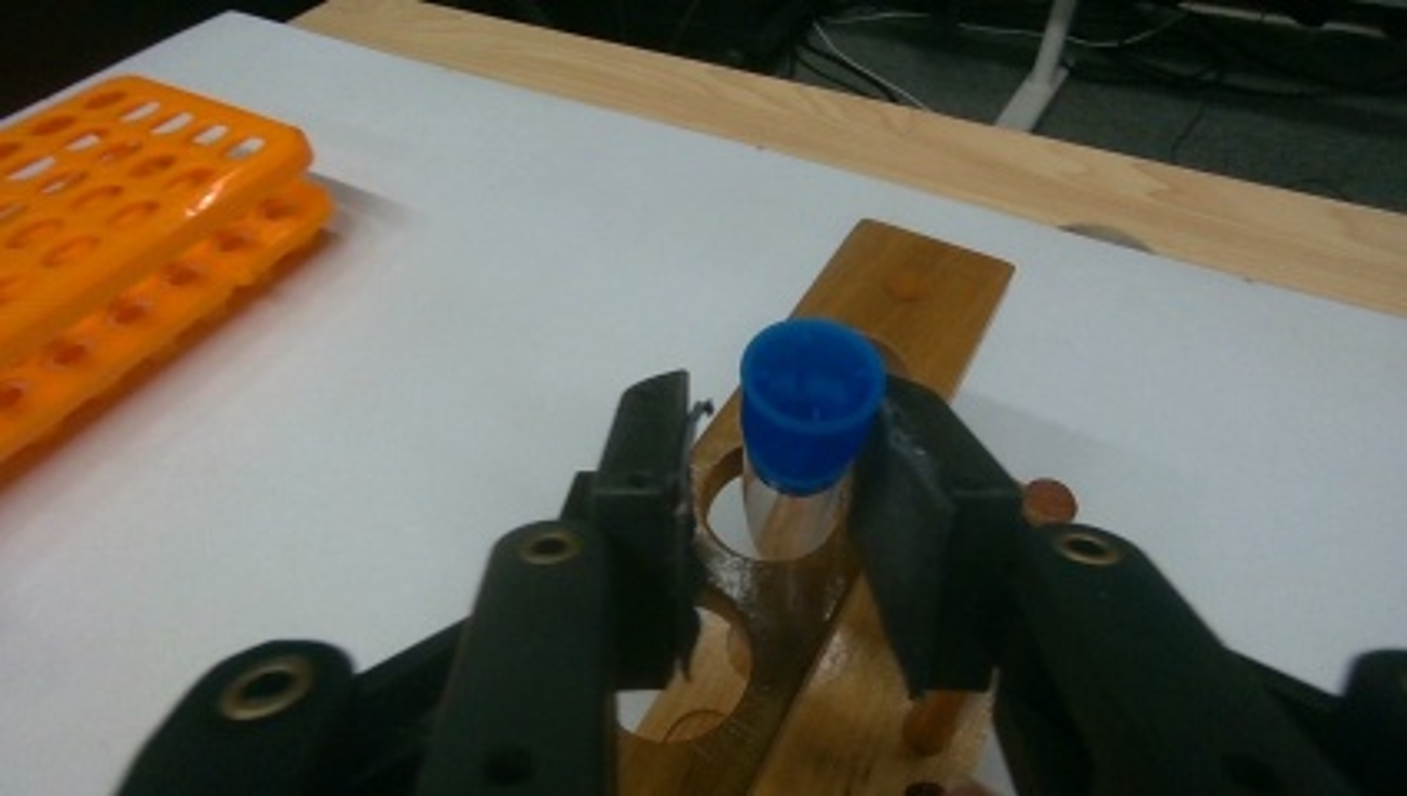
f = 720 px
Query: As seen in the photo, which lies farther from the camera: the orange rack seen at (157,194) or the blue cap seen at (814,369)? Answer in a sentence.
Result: Of the pair the orange rack seen at (157,194) and the blue cap seen at (814,369), the one farther out is the orange rack.
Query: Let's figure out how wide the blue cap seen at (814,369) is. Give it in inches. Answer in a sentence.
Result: The true width of the blue cap seen at (814,369) is 0.5 inches.
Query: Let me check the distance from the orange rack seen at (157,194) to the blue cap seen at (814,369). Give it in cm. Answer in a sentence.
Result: Measured in 3D, the distance from the orange rack seen at (157,194) to the blue cap seen at (814,369) is 28.7 centimetres.
